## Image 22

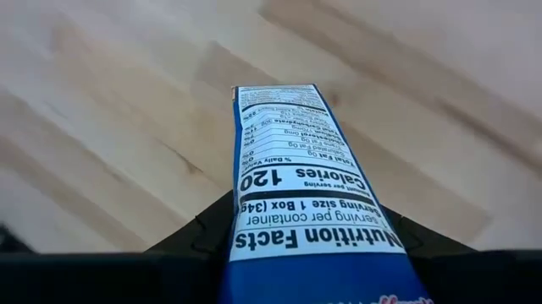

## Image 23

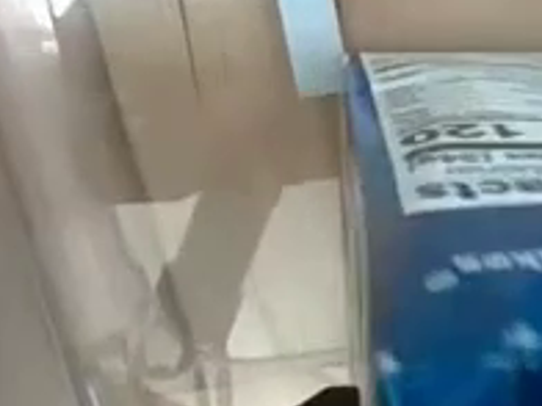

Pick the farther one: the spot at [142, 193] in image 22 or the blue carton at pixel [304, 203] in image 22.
the spot at [142, 193] in image 22
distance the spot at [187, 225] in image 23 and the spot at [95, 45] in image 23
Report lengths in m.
0.035 m
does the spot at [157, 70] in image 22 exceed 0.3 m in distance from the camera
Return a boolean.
false
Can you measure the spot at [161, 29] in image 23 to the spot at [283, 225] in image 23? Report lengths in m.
0.040 m
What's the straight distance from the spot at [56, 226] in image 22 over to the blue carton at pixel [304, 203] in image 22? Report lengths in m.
0.306 m
